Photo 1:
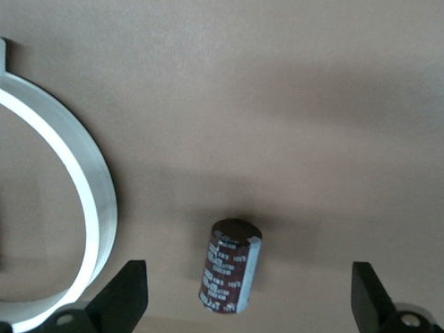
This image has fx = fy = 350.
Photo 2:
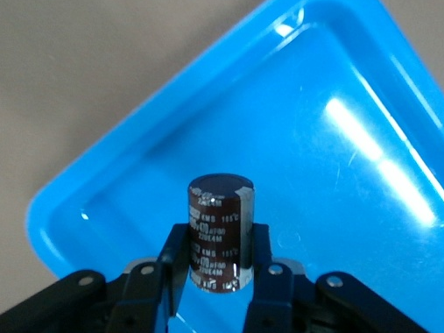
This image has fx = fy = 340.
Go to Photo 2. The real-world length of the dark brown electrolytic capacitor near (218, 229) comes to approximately 53 mm.
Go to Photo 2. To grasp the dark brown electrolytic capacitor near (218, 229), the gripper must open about 27 mm.
